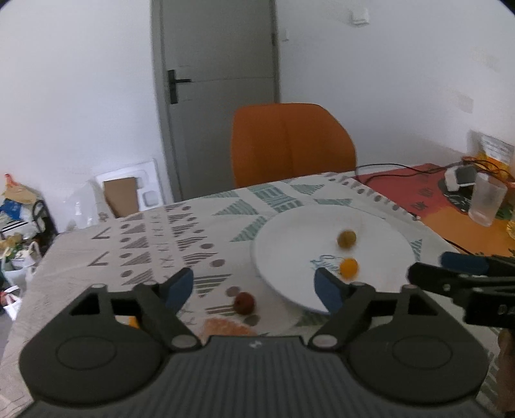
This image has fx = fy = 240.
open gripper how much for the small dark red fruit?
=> 2.4 cm
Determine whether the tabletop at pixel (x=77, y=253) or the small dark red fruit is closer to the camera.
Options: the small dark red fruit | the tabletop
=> the small dark red fruit
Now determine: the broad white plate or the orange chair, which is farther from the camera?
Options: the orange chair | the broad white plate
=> the orange chair
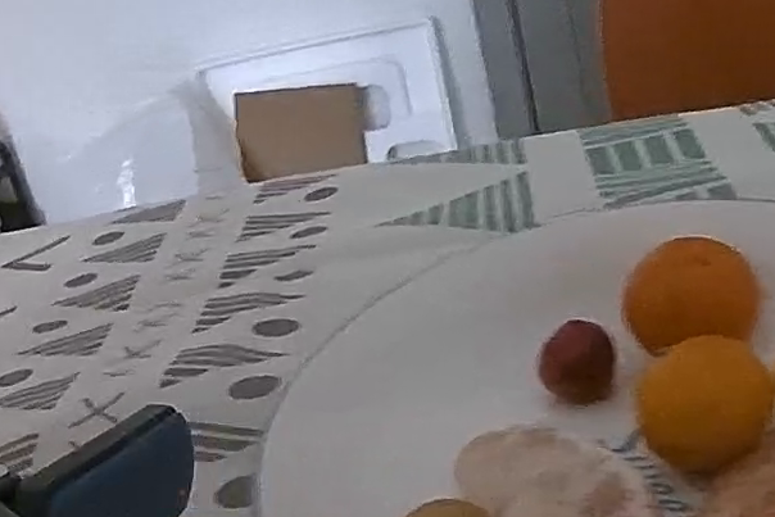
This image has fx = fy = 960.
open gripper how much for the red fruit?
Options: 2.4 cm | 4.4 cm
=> 2.4 cm
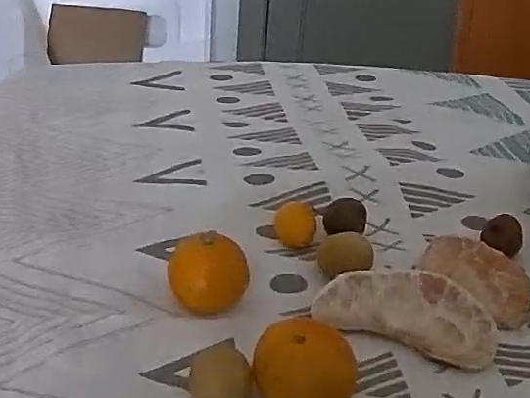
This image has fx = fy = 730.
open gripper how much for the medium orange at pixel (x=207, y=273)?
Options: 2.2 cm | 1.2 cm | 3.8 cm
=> 3.8 cm
